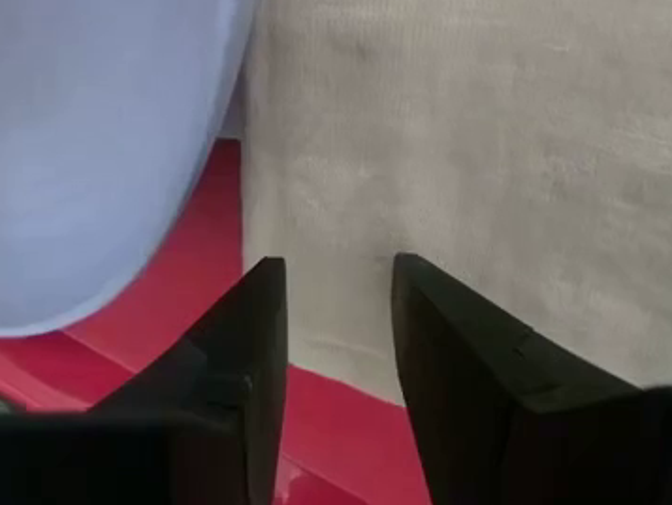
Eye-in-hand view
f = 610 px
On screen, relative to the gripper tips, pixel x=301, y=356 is lower.
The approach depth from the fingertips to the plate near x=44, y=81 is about 3.9cm.
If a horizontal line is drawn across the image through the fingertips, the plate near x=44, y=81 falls above it.
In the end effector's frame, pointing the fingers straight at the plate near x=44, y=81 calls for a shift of 6.3cm to the left and 2.7cm up.
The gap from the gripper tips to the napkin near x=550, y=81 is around 4.8cm.
